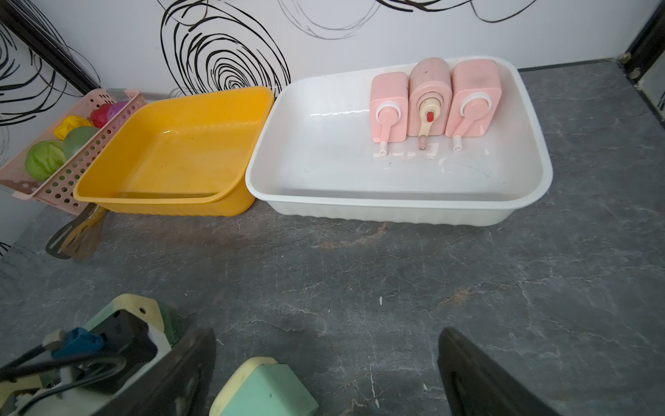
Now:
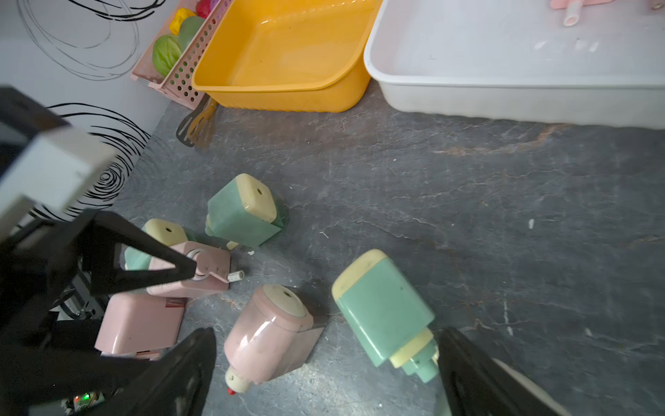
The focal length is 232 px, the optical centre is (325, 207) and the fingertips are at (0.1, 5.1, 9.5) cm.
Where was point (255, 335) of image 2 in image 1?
out of view
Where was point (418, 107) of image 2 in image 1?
[295, 213]
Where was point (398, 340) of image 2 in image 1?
out of view
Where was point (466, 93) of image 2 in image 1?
[322, 207]
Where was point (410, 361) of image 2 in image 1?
out of view
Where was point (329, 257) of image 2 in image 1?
[224, 367]
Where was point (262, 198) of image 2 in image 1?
[146, 316]
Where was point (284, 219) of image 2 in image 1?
[177, 332]
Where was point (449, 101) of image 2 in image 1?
[314, 210]
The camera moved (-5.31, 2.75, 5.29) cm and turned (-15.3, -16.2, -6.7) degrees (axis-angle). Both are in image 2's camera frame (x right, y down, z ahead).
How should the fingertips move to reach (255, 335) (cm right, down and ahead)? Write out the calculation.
Same point in image 1: out of view, so can't triangulate
Depth by eye ≈ 19.4 cm
Right of the camera ≈ -5.8 cm
Down from the camera ≈ 10.0 cm
Offset = (right, down, depth) - fingertips = (-5.8, 10.0, 19.4) - (0.1, 5.1, 9.5) = (-5.9, 4.9, 9.9) cm
Would closing now pinch that exact spot? no
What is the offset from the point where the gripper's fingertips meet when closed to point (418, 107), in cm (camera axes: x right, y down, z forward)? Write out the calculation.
Same point in image 1: (295, 213)
Lens distortion: small
With the camera's turn undone = (295, 213) rotated by (15.3, 16.2, 6.7) degrees = (365, 150)
Disparity in x = 365 - 418 = -53 px
Pixels from centre = 365 - 325 = 40 px
Depth = (focal length · move right - pixels from centre · move ahead) / disparity = (232 · (-5.31) - 40 · 5.29) / (-53) = (-1231.92 - 211.6) / (-53) = -1443.52 / (-53) = 27.2 cm
Right of the camera ≈ 11.0 cm
Down from the camera ≈ -10.9 cm
Offset = (right, down, depth) - fingertips = (11.0, -10.9, 27.2) - (0.1, 5.1, 9.5) = (10.9, -16.0, 17.7) cm
Would closing now pinch that exact spot? no
